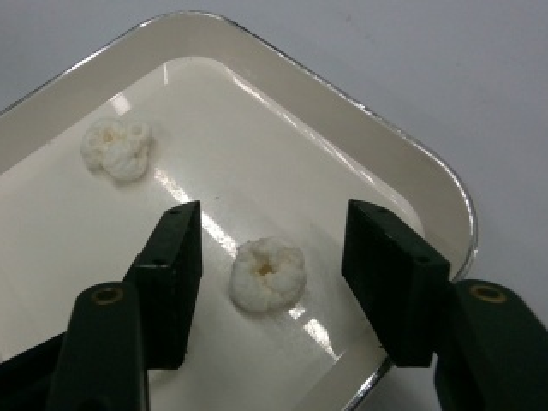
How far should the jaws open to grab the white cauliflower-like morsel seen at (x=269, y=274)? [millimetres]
21

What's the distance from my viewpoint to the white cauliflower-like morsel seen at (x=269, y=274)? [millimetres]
107

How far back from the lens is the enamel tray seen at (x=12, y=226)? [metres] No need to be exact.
0.14

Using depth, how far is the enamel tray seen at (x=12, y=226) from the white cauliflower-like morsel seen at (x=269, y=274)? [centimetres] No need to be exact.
10

